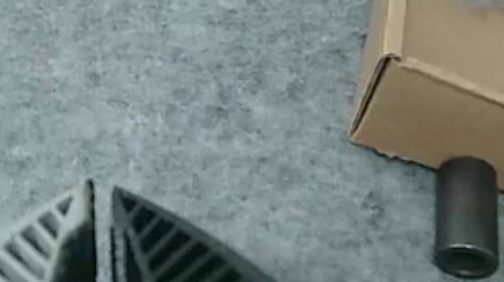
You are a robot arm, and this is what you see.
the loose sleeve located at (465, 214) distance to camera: 209 millimetres
